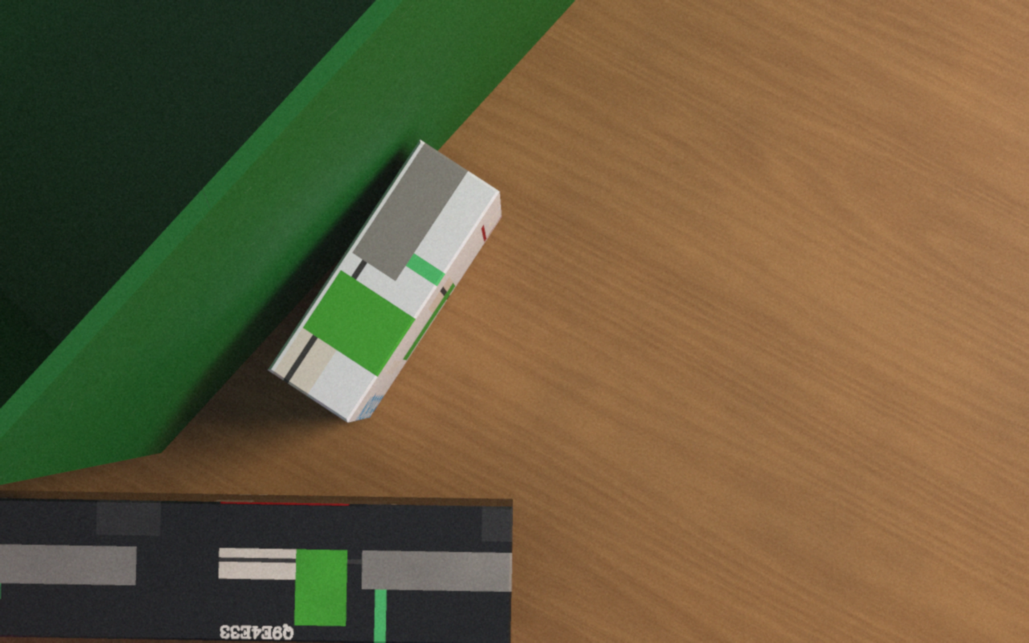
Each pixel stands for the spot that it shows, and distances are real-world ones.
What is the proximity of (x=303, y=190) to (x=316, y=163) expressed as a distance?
0.047ft

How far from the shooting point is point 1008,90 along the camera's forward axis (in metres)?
0.588

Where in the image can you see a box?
(389,284)

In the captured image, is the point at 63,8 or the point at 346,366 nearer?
the point at 346,366

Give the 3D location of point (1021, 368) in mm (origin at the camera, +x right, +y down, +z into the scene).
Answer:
(177, 16, 584)

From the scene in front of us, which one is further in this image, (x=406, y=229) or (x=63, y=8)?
(x=63, y=8)

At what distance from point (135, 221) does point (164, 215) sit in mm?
10

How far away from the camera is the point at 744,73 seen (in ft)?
1.929

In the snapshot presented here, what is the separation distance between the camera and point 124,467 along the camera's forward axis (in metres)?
0.583

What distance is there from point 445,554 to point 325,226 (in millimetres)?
116

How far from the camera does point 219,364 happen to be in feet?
1.778

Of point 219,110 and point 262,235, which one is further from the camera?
point 219,110

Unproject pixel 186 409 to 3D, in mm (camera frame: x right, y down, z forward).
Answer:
(-109, 29, 556)

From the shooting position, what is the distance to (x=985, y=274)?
0.586 m

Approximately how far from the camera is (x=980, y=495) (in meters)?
0.583

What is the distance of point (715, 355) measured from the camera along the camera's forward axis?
1.917 feet

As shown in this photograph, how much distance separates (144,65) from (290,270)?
0.117m

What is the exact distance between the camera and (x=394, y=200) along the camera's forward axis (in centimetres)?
50.7
